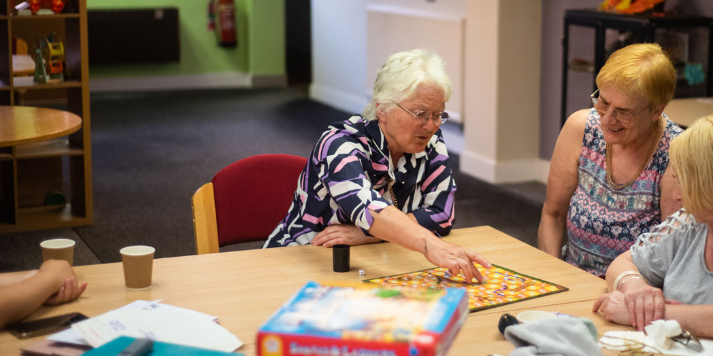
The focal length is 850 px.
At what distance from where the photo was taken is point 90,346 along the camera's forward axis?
1667 millimetres

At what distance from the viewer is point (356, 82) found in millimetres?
8764

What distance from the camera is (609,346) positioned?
1.71 metres

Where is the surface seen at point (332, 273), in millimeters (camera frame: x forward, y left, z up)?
(2159, 61, -241)

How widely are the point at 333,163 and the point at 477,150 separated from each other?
412cm

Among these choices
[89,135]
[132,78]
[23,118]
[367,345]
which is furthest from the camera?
[132,78]

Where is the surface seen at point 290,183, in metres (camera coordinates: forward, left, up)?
(2.78, 0.22, -0.02)

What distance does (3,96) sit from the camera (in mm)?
5037

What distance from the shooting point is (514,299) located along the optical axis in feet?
6.46

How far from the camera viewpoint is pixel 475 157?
6345mm

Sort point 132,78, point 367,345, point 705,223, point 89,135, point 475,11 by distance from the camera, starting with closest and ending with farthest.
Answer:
point 367,345 < point 705,223 < point 89,135 < point 475,11 < point 132,78

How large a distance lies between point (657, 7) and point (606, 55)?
39cm

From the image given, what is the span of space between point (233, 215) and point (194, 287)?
2.12ft

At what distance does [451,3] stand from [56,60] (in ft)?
10.7

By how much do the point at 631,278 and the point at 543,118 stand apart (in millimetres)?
4303

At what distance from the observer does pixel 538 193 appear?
586cm

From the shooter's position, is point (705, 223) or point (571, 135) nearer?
point (705, 223)

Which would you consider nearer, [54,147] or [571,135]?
[571,135]

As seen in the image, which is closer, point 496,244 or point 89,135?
point 496,244

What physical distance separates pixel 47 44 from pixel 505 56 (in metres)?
2.99

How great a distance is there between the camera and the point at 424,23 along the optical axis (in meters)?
7.14

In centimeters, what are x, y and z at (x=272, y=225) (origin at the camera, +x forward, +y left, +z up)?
(276, 27, -15)

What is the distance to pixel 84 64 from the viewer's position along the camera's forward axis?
503 cm
